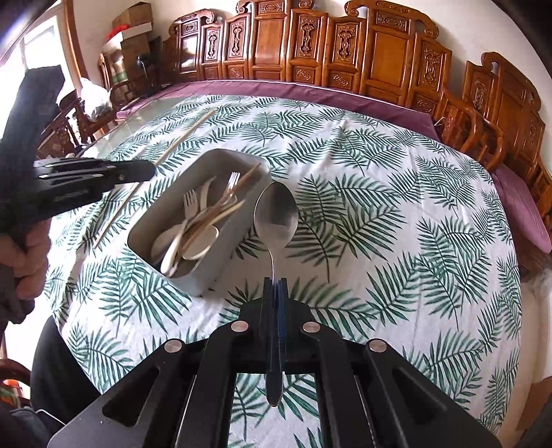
Which is at a greater distance from the camera, the spot at x=287, y=400 or the spot at x=253, y=361? Reply in plain English.
The spot at x=287, y=400 is farther.
Guess how far the spot at x=168, y=67 is from the lens. Reply in plain English.
I'd say 123.8 centimeters.
how far past the spot at x=251, y=267 is the spot at x=144, y=154, depth-wise
Reply in plain English.
Around 18.1 centimeters, I think.
I'd like the distance from the camera to the spot at x=360, y=212. Reply in plain English.
The depth is 29.9 centimeters.
distance camera the spot at x=150, y=371
Reply in plain English.
About 5.2 centimeters from the camera.
Estimate how far the spot at x=150, y=371 lies from the spot at x=253, y=361 in the physical scene. Reply in plain English.
roughly 3.8 centimeters
